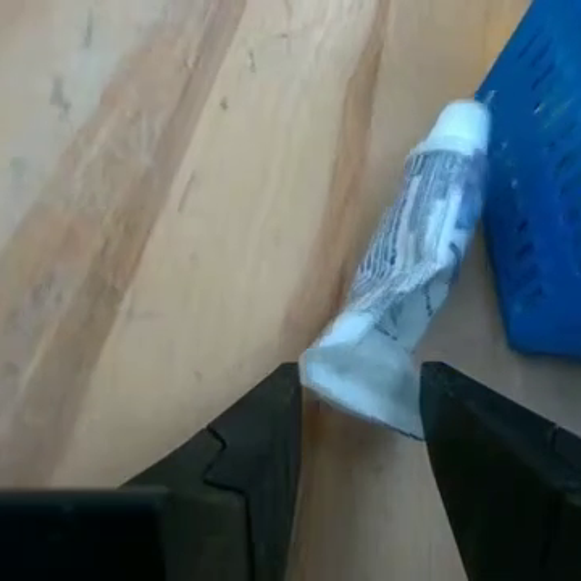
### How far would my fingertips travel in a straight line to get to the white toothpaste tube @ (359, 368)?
0.004 m

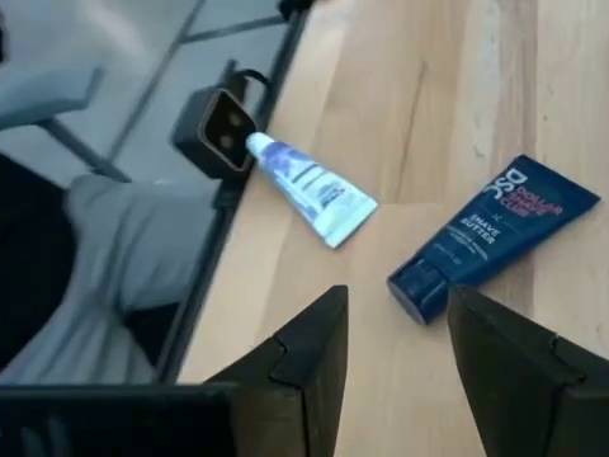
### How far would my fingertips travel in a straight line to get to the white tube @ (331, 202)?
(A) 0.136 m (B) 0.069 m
A

